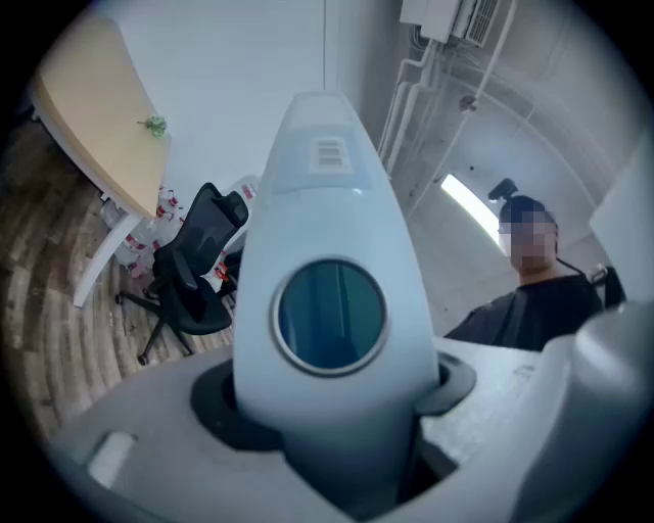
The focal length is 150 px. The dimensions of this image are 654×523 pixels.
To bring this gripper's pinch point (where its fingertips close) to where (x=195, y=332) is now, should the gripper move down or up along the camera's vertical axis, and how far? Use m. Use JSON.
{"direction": "down", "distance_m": 0.387}

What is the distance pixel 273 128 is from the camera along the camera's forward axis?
1228 millimetres

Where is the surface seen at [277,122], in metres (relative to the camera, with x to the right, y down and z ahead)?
(-0.546, -1.411, 1.200)

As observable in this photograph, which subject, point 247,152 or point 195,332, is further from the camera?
point 247,152

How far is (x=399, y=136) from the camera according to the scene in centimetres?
158.7

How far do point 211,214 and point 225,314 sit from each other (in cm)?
83.0

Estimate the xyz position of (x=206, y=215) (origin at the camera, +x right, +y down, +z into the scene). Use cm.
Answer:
(-96.7, -35.9, 98.2)

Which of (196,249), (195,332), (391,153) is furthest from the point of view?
(391,153)

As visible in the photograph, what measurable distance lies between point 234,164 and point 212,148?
29.5 centimetres

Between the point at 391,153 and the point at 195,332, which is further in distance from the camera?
the point at 391,153

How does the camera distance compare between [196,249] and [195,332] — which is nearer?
[195,332]

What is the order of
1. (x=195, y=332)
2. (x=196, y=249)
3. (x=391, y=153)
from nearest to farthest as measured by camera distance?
(x=195, y=332)
(x=196, y=249)
(x=391, y=153)

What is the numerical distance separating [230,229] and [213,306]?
2.300 ft

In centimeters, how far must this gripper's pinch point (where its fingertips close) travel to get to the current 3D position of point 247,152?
186.4

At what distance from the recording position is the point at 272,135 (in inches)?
50.68

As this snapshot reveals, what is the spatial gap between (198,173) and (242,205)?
2.029ft

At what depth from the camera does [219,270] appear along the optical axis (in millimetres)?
1436

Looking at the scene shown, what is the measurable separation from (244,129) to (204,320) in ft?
5.44

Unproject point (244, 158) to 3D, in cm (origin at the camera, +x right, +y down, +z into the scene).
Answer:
(-90.2, -106.8, 130.9)

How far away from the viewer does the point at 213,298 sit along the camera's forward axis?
111.7 cm

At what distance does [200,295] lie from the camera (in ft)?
3.24

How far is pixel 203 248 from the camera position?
3.591 ft

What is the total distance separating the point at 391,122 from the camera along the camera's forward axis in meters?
1.49

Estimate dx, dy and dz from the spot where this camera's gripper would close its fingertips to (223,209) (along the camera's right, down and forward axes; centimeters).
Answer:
(-89.4, -47.4, 97.0)

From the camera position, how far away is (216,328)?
35.44 inches

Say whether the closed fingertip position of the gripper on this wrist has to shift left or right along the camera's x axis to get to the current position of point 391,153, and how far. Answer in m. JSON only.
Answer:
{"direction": "right", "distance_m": 0.850}

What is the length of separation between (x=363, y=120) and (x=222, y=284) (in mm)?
2896
